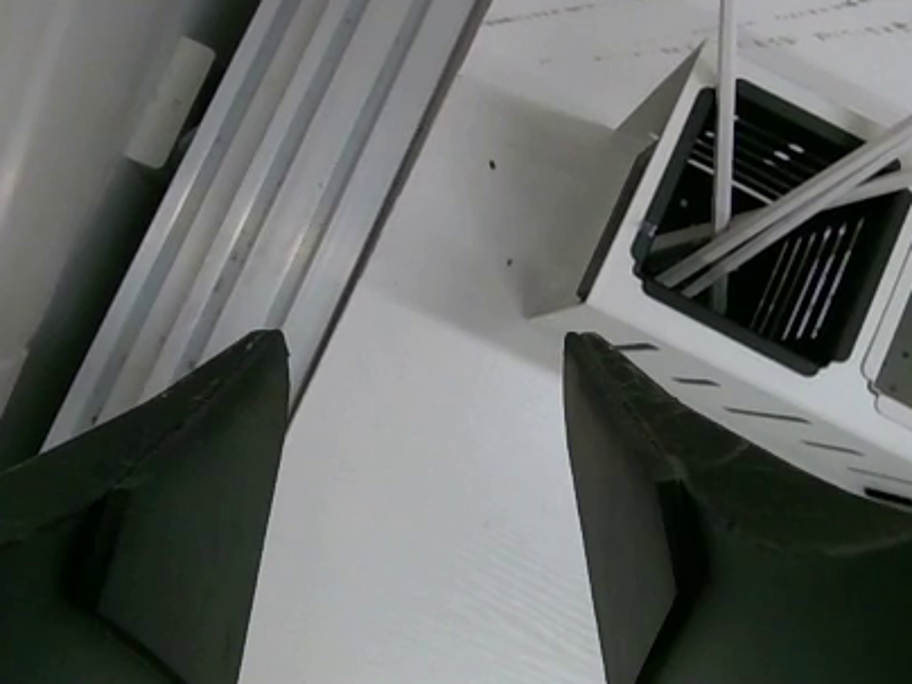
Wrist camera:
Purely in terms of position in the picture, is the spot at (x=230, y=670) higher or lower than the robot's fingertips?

lower

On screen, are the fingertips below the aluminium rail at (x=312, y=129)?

yes

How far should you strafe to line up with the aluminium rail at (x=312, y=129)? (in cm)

6.5 to the left

